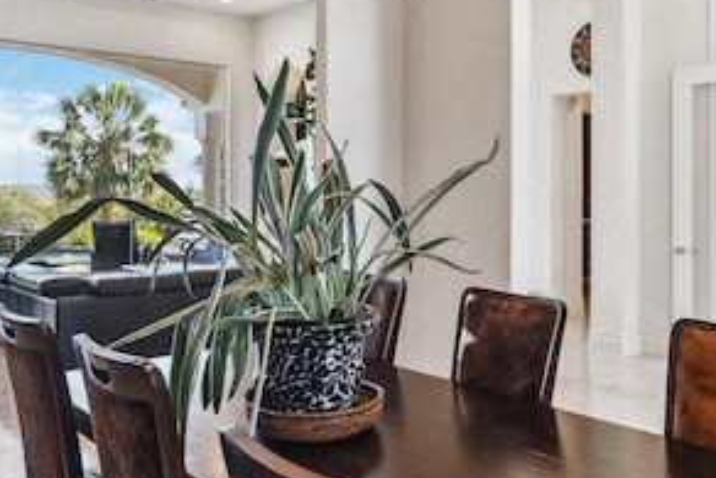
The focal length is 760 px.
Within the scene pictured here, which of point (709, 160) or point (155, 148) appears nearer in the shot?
point (709, 160)

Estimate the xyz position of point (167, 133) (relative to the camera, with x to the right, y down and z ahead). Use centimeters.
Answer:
(-261, -149, 1075)

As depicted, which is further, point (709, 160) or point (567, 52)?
point (567, 52)

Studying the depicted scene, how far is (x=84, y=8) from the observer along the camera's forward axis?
31.5 feet

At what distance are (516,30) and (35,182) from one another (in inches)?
310

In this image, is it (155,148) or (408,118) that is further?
(155,148)

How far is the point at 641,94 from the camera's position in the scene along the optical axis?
5786 millimetres

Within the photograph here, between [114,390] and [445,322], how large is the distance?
2745 millimetres

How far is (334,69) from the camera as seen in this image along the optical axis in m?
3.96

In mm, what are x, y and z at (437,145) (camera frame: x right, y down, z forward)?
(443, -508, 4064)

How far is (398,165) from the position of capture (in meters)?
4.24

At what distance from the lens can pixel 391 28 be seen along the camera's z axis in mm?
4167

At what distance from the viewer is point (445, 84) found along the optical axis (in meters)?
4.00

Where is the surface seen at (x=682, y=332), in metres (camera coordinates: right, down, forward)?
(0.81, 0.23, 1.83)

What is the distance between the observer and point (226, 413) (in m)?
2.05

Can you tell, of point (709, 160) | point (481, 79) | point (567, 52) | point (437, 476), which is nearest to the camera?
point (437, 476)

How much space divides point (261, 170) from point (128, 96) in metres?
9.36

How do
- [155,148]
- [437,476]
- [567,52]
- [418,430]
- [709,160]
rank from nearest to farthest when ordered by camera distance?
1. [437,476]
2. [418,430]
3. [709,160]
4. [567,52]
5. [155,148]

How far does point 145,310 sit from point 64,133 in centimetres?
521

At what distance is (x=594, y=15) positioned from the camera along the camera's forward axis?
594 centimetres

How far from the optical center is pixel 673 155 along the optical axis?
220 inches

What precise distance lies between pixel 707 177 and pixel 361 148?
2909 millimetres

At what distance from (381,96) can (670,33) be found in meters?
2.83
